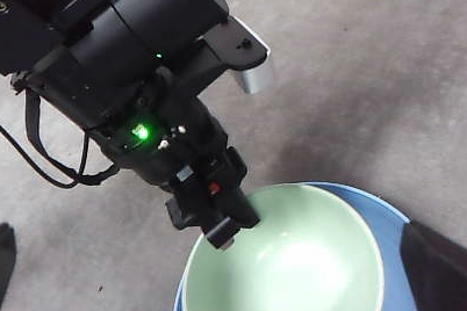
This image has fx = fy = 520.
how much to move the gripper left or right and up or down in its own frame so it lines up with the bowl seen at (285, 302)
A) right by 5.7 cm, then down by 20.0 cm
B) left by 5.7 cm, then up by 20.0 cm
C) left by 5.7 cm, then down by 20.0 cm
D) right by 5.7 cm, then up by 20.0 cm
A
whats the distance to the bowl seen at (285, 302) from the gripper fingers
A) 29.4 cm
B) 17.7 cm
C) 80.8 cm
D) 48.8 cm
A
